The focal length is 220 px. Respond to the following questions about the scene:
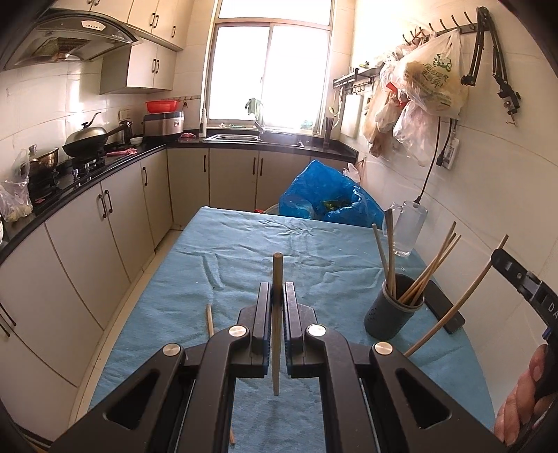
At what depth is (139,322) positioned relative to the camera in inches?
11.23

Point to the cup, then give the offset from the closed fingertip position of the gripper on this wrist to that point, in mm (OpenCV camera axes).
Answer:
[394,307], offset (182, 79, 151)

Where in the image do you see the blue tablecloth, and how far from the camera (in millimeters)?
(244, 258), 480 millimeters

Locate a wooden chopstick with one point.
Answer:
(276, 324)

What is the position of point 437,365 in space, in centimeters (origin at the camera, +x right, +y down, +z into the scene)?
(30.1, 24.8, 25.9)

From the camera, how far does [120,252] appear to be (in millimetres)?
1003

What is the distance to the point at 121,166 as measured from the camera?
35.58 inches

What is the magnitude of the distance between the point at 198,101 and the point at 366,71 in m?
1.503

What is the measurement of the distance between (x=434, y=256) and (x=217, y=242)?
72.0 cm

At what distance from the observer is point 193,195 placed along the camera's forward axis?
161.0cm

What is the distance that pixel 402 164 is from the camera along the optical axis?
0.851 m

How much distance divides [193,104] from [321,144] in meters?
1.283

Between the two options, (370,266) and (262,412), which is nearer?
(262,412)

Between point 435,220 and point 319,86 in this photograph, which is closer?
point 435,220

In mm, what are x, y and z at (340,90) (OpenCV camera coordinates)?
(548, -1239, 1492)

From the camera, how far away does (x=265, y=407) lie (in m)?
0.214

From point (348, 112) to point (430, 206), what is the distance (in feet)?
4.007

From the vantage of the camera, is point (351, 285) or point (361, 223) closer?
point (351, 285)

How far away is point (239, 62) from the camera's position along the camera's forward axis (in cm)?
156.3

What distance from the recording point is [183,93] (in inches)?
63.10
